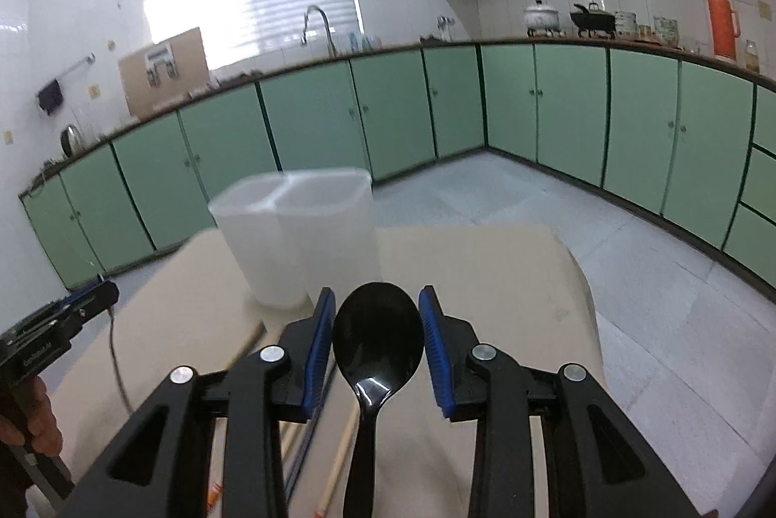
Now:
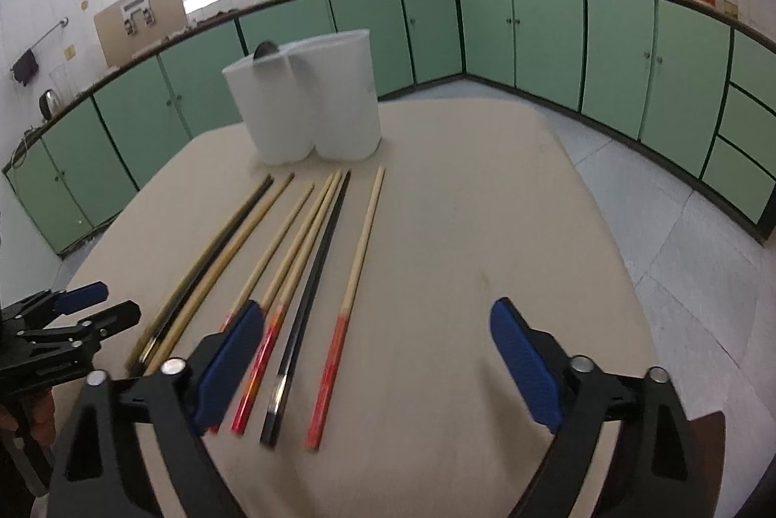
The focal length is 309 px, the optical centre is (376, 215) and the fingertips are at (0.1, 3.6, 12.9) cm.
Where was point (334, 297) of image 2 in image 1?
[314, 493]
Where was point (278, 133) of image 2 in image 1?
[271, 280]
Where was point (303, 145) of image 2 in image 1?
[297, 292]
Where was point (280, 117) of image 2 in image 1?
[274, 266]
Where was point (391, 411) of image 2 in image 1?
out of view
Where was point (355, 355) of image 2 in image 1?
out of view
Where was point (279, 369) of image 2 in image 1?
out of view
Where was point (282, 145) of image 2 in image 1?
[275, 289]
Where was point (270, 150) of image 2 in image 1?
[263, 292]
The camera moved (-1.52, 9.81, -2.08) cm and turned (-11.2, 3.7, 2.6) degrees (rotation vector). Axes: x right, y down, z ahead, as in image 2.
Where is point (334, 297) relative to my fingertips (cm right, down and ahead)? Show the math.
Same point in image 1: (314, 493)
Lens distortion: too large to triangulate
Estimated depth ≈ 18.8 cm
Right of the camera = (x - centre x) * depth / focal length = (334 - 376) * 18.8 / 309 = -2.6 cm
Down from the camera = (y - centre y) * depth / focal length = (297 - 215) * 18.8 / 309 = 5.0 cm
From the fingertips = (right, down, depth) - fingertips = (-2.6, 5.0, 18.8) - (0.1, 3.6, 12.9) = (-2.7, 1.4, 5.9) cm
Is that point where the fingertips would close? no
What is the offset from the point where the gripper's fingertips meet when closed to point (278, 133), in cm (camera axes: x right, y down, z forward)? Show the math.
Same point in image 1: (271, 280)
Lens distortion: too large to triangulate
Estimated depth ≈ 30.6 cm
Right of the camera ≈ -10.4 cm
Down from the camera ≈ -8.7 cm
From the fingertips = (right, down, depth) - fingertips = (-10.4, -8.7, 30.6) - (0.1, 3.6, 12.9) = (-10.5, -12.3, 17.7) cm
Is that point where the fingertips would close? no
